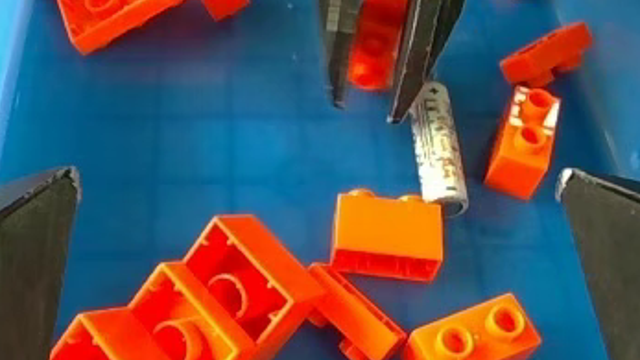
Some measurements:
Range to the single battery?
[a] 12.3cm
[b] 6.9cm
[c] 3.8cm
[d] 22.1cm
[d]
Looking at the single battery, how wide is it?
1.4cm.
